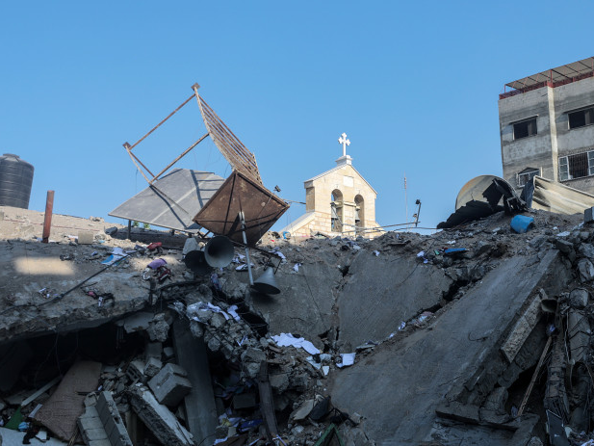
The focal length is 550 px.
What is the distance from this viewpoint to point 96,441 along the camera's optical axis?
7.68 m

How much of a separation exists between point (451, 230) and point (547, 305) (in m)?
4.80

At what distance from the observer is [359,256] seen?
10.7 meters

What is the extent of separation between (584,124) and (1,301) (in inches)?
966

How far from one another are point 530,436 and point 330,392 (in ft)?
9.90

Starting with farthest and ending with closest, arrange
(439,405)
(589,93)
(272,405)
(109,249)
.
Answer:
(589,93) → (109,249) → (272,405) → (439,405)

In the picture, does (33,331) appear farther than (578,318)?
Yes

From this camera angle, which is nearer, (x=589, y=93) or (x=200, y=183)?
(x=200, y=183)

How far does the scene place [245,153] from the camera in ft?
38.4

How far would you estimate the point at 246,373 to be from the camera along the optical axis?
7.72m

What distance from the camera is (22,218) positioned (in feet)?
41.7

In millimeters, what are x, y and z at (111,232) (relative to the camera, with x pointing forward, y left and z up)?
(11977, 3977, -207)

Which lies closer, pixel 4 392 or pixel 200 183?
pixel 4 392

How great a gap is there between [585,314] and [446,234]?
458 cm

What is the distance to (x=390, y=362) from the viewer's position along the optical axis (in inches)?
290

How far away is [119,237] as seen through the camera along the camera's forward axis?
11.7 metres

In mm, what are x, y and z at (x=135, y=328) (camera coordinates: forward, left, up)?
(8459, 2450, -1609)

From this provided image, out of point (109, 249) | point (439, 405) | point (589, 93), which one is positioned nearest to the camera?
point (439, 405)

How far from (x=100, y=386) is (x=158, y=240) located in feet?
11.7

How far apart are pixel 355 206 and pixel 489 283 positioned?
9244 millimetres

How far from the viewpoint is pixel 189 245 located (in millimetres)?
9240

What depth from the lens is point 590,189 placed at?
23.8 m

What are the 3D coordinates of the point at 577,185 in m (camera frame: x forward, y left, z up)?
(24.26, -12.69, 1.70)
